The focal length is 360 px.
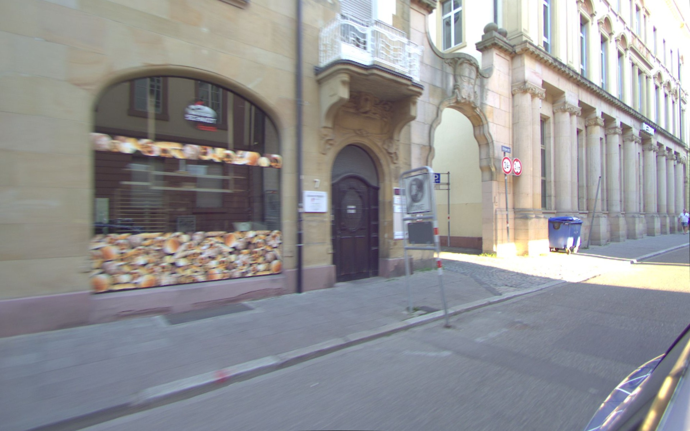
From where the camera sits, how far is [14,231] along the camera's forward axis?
440 cm

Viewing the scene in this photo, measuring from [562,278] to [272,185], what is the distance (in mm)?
7184

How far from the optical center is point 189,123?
19.3 feet

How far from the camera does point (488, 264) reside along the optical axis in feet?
33.7

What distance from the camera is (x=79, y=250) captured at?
15.7 feet

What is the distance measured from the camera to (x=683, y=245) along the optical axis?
55.9ft

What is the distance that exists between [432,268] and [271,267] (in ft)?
15.3

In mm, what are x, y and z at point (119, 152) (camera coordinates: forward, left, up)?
(5248, 3256, 840)

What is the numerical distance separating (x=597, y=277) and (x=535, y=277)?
5.12 ft

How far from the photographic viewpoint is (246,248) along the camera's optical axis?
6403mm

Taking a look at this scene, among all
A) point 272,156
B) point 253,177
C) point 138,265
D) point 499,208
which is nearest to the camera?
point 138,265

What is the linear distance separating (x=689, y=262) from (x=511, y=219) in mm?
5288

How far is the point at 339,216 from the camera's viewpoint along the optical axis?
7860 mm

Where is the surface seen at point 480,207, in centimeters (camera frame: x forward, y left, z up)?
(1394, -548, 16)

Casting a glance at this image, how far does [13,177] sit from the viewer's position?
4.41 meters

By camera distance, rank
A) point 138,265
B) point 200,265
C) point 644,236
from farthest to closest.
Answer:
point 644,236
point 200,265
point 138,265

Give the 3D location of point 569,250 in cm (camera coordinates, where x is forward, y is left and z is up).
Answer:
(1331, -856, -140)

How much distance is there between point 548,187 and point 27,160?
653 inches

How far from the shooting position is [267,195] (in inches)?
287

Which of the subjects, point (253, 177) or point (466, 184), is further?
point (466, 184)

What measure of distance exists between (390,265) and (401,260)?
15.0 inches

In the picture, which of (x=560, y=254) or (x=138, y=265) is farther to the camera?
(x=560, y=254)

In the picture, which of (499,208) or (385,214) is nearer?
(385,214)
